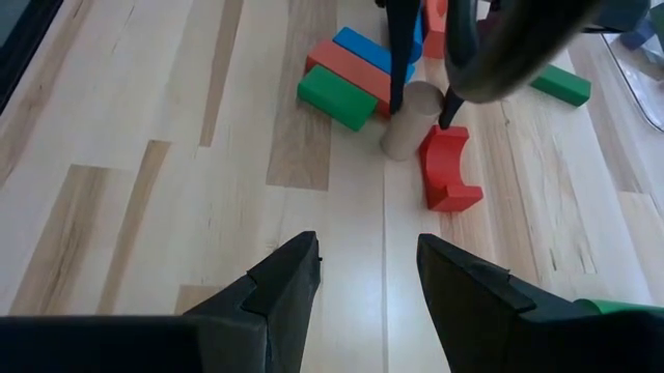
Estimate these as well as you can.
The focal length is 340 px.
The plain wood cylinder at column 409, row 127 sits 0.148 m from the gripper's fingertips.
The red arch block at column 452, row 196 lies to the gripper's right.
Depth-wise, along the approach, the red arch block at column 452, row 196 lies in front of the fingers by 0.122 m.
